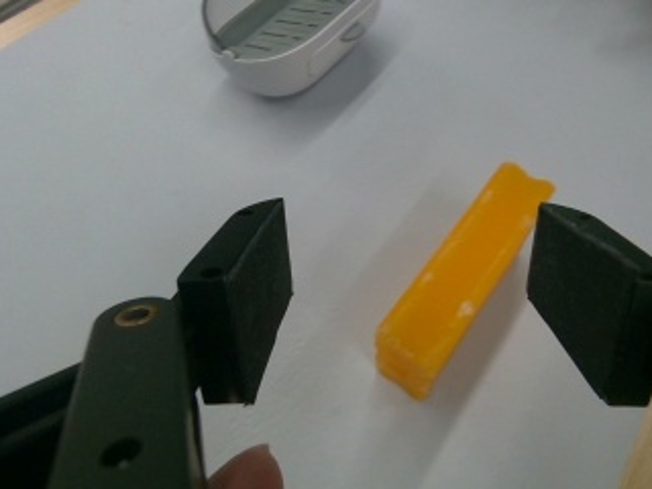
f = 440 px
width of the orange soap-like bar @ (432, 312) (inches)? 1
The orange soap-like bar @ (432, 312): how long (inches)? 4
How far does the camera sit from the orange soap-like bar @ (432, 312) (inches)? 7
